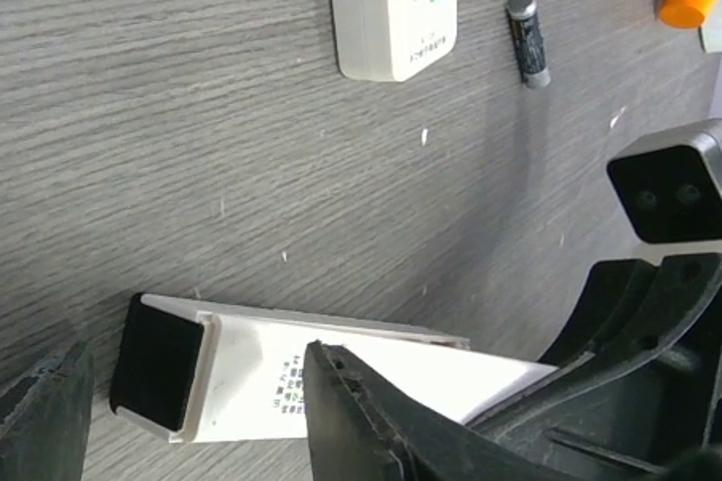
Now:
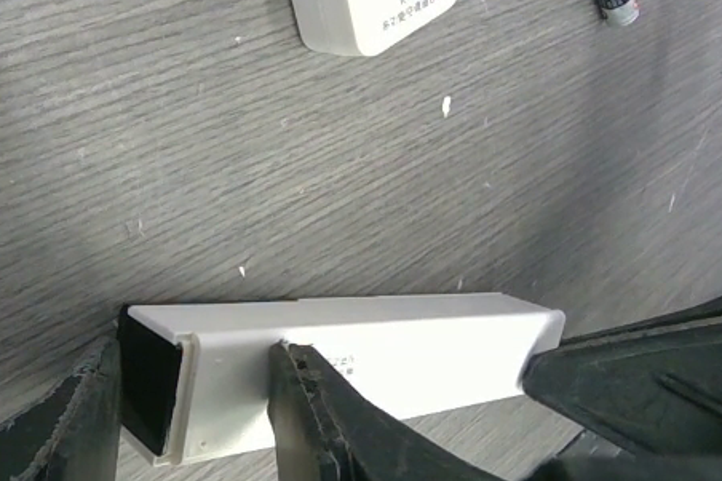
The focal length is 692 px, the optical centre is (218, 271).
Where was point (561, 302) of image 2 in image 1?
[488, 317]
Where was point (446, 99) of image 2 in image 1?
[424, 131]
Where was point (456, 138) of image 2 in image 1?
[429, 163]
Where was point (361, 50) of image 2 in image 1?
[394, 76]
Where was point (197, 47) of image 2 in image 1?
[272, 62]
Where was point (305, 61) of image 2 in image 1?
[340, 85]
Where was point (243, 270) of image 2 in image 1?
[285, 255]
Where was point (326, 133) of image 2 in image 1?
[347, 146]
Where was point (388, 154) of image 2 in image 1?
[386, 170]
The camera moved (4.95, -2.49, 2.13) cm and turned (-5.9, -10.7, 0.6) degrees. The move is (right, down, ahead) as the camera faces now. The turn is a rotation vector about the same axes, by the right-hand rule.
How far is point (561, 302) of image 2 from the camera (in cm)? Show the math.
Match in image 1: (488, 317)
Lens distortion: small
With the camera's turn undone = (488, 317) rotated by (5.9, 10.7, -0.6) degrees = (650, 243)
Disparity in x = 650 - 561 = 89 px
Pixels from centre = 650 - 218 = 432 px
Depth = (focal length * move right - pixels from centre * move ahead) / disparity = (692 * 4.95 - 432 * 2.13) / 89 = (3425.4 - 920.16) / 89 = 2505.24 / 89 = 28.1 cm
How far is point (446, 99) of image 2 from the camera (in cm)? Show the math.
Match in image 1: (424, 131)
Lens distortion: small
With the camera's turn undone = (424, 131) rotated by (5.9, 10.7, -0.6) degrees = (581, 37)
Disparity in x = 581 - 446 = 135 px
Pixels from centre = 581 - 218 = 363 px
Depth = (focal length * move right - pixels from centre * move ahead) / disparity = (692 * 4.95 - 363 * 2.13) / 135 = (3425.4 - 773.19) / 135 = 2652.21 / 135 = 19.6 cm
